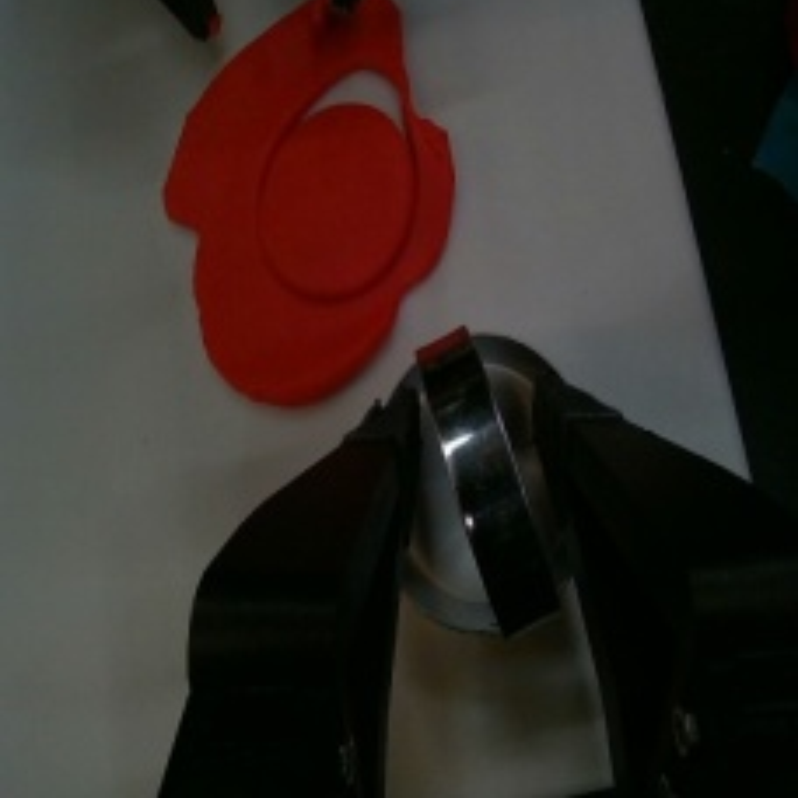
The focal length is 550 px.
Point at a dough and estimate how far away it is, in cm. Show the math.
Pixel: (309, 218)
Opposite edges: (189, 230), (448, 156)
Size in the image = sqrt((448 - 189)**2 + (230 - 156)**2) = 269 px
Real size ~ 8.2 cm
Depth = focal length * real size / size in the image = 550 * 8.2 / 269 = 16.8 cm
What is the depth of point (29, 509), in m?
0.164
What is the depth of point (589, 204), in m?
0.158
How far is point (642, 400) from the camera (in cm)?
14.8
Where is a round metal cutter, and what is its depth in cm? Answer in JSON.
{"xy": [474, 516], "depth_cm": 10.4}
